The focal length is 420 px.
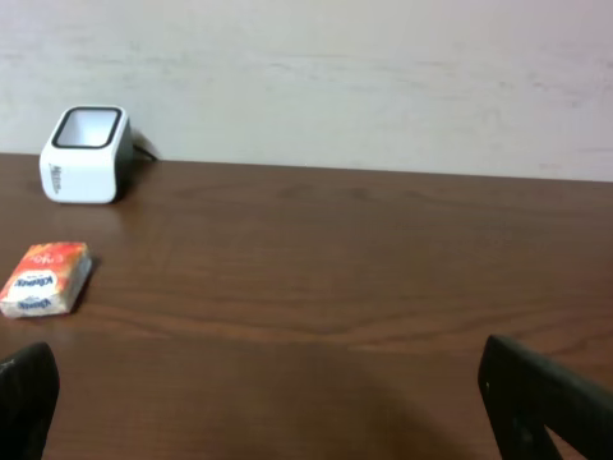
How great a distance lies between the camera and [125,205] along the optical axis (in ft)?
1.566

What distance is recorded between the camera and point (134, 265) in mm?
383

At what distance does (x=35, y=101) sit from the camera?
1.795ft

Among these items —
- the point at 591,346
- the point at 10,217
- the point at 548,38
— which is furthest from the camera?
the point at 548,38

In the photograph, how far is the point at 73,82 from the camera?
0.537 meters

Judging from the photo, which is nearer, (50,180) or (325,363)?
(325,363)

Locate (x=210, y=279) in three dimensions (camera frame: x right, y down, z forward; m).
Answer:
(-0.089, 0.045, 0.374)

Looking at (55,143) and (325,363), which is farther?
(55,143)

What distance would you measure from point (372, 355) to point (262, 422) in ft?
0.323

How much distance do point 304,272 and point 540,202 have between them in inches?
13.92

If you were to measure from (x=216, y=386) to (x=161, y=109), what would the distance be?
419 millimetres

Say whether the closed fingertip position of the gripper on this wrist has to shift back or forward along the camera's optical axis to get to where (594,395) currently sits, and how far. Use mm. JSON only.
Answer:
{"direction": "back", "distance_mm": 23}

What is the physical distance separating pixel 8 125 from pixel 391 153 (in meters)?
0.562

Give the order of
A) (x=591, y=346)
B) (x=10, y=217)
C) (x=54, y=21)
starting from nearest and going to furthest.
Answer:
(x=591, y=346) < (x=10, y=217) < (x=54, y=21)

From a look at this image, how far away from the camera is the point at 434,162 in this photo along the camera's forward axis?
0.615 meters

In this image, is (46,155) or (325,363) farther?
(46,155)

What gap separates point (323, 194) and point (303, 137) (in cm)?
10.3

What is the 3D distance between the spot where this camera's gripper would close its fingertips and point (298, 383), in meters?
0.206

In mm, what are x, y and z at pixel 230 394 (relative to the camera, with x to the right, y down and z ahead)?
(-51, 110, 274)

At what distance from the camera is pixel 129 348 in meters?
0.297

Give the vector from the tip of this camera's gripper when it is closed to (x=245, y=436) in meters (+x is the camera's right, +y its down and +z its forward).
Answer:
(-0.027, 0.092, 0.156)

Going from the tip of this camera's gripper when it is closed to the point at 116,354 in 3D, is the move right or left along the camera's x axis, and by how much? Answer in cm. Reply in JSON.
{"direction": "left", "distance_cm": 12.9}

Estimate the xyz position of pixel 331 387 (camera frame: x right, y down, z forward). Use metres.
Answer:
(0.016, 0.108, 0.288)

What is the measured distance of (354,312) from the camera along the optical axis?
1.165 ft

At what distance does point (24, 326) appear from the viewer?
0.997ft

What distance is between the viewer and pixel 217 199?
1.663ft

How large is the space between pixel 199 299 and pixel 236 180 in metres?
0.240
